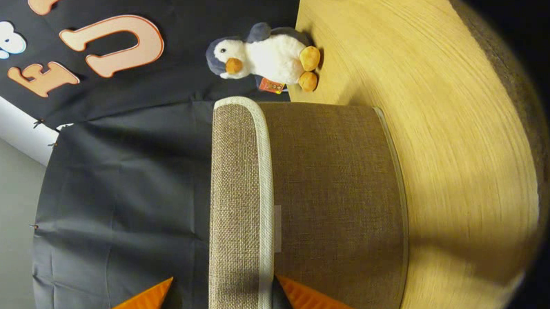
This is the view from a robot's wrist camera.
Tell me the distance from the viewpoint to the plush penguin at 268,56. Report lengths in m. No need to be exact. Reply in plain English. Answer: It's 0.39 m away.
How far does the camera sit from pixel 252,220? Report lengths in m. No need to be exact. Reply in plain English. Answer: 0.13 m from the camera.
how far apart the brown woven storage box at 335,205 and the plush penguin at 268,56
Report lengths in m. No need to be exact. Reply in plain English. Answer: Best guess: 0.33 m.
